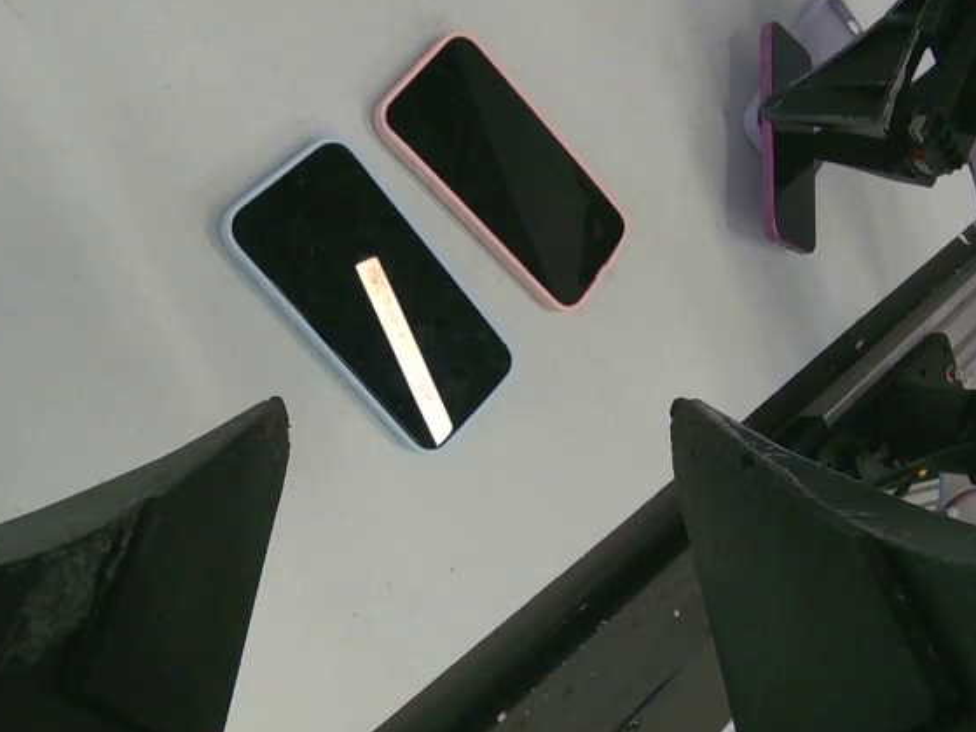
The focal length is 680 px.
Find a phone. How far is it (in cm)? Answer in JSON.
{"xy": [465, 130], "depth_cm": 34.8}
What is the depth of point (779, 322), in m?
0.481
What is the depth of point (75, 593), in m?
0.073
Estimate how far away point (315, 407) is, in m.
0.316
